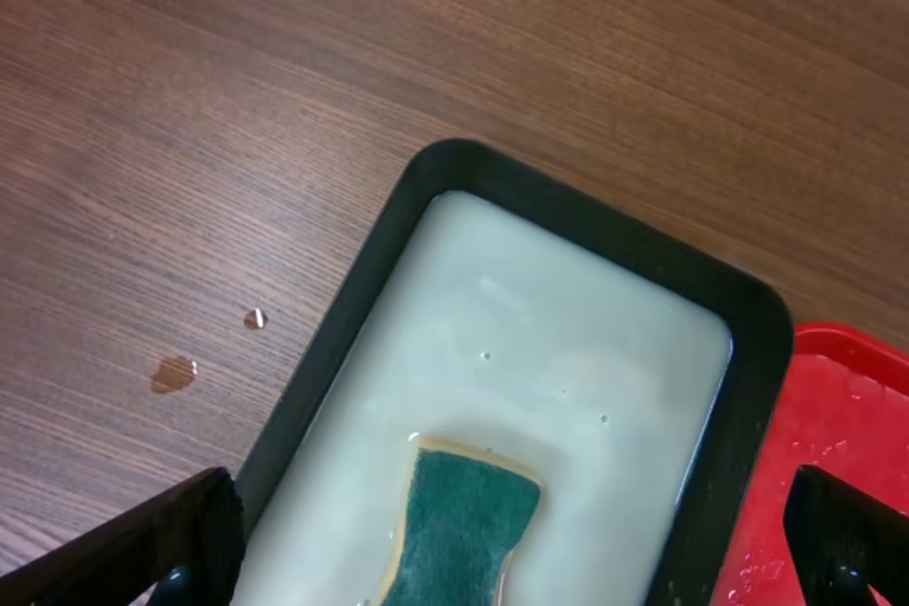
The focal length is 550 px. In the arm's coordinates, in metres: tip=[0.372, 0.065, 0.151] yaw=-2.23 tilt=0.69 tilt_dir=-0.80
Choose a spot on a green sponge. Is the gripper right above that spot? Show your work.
Green sponge: at (473, 495)
Spot straight below the gripper: (470, 455)
Gap right in the picture ≈ 0.002 m
Gap up in the picture ≈ -0.019 m
Picture right, in the arm's axes = (cos(yaw), sin(yaw)) = (cos(-2.23), sin(-2.23)) = (-0.612, -0.790)
Picture up, in the arm's axes = (-sin(yaw), cos(yaw)) = (0.790, -0.612)
Move = gap right × picture right + gap up × picture up = 0.002 × (-0.612, -0.790) + (-0.019) × (0.790, -0.612) = (-0.016, 0.010) m
New position = tip + move = (0.372, 0.065) + (-0.016, 0.010) = (0.356, 0.075) m
Distance to move = √((-0.016)² + 0.010²) = 0.019 m
Lined up (within 0.02 m)? 0.019 < 0.02, so yes
